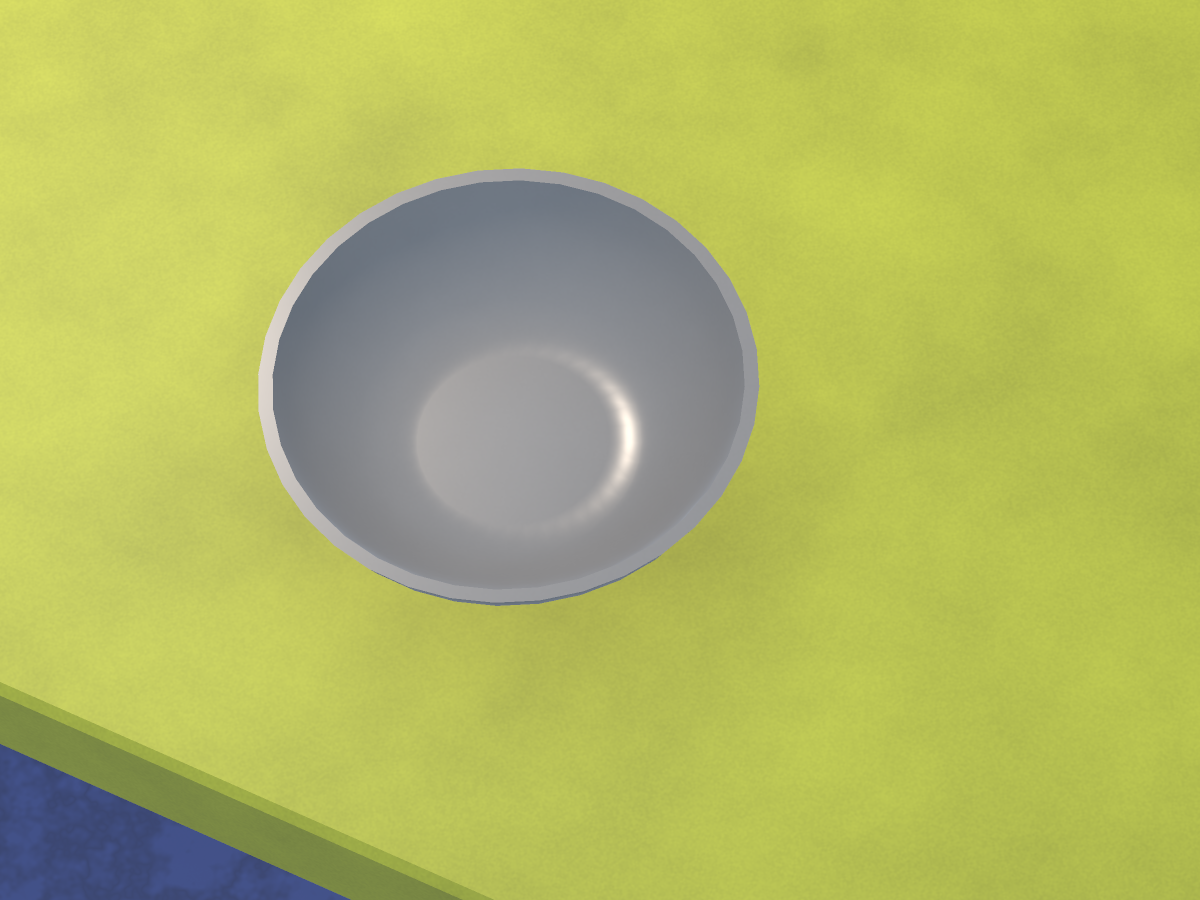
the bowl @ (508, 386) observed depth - 109 centimeters
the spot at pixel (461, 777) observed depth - 105 centimeters
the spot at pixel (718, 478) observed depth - 105 centimeters
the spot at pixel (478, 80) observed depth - 113 centimeters
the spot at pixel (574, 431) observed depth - 108 centimeters
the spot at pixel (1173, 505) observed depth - 108 centimeters
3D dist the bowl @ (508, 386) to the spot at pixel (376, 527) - 5 centimeters
